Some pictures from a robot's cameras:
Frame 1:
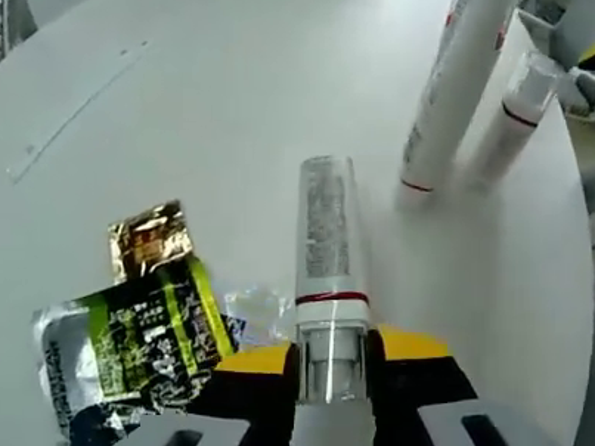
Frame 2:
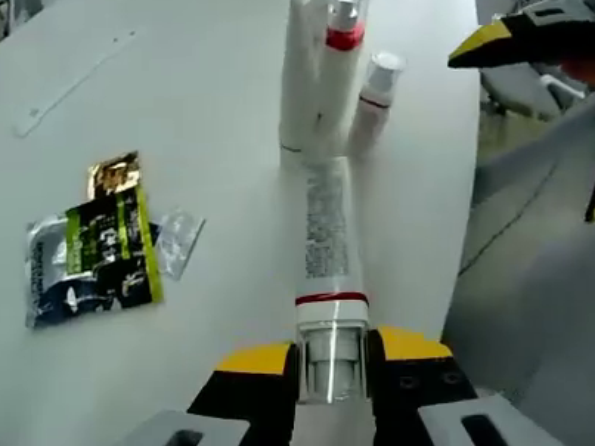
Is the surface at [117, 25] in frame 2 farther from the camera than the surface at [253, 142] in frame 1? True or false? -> true
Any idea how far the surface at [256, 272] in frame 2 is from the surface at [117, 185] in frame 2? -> 17.5 centimetres
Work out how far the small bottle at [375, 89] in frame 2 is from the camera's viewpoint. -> 23.7 centimetres
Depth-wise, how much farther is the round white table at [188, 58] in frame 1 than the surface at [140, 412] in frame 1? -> 18.7 centimetres
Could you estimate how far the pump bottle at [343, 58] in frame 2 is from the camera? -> 23.1 centimetres
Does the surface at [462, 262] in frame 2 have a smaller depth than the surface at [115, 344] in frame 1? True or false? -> false
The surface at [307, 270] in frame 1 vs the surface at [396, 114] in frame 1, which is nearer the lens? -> the surface at [307, 270] in frame 1
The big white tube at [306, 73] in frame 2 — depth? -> 20.6 centimetres
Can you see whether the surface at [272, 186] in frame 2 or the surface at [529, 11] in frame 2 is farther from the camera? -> the surface at [272, 186] in frame 2
